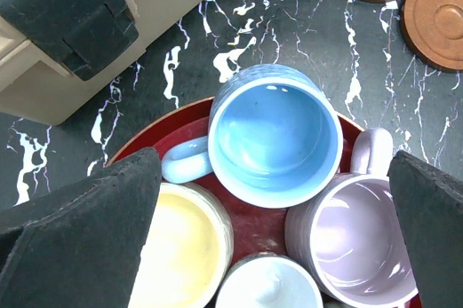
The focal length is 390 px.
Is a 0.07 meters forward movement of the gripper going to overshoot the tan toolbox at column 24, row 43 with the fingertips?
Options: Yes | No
Yes
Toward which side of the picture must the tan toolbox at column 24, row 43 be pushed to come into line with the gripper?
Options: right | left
right
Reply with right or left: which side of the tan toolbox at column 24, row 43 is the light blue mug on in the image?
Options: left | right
right
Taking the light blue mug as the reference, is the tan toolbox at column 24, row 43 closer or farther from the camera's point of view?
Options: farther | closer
closer
